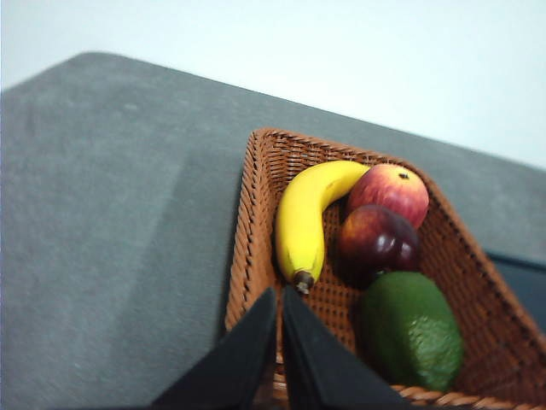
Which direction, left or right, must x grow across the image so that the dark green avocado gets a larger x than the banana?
right
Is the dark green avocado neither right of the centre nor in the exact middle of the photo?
no
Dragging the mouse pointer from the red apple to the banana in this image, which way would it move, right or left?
left
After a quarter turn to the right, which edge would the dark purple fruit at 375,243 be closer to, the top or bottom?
bottom
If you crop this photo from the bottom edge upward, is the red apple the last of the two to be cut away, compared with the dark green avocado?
yes
